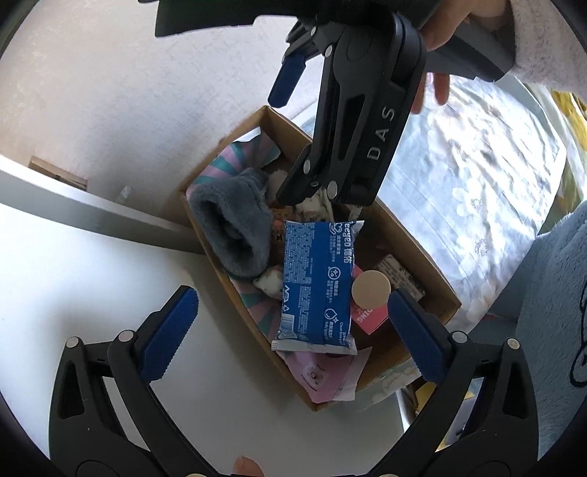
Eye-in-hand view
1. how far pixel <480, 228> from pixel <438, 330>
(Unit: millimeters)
251 millimeters.
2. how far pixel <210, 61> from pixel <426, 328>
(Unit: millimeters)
322 millimeters.
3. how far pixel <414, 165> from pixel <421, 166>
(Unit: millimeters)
10 millimeters.
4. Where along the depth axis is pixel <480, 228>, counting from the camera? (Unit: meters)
0.221 meters.
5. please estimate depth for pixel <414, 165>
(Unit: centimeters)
26.3 centimeters.
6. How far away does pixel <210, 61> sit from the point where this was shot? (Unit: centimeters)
20.2 centimeters.
